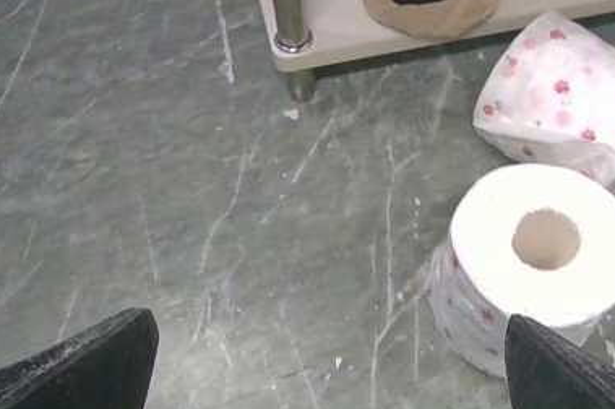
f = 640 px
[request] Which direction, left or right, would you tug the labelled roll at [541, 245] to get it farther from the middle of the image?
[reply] right
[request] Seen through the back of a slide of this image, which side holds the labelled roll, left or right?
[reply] left
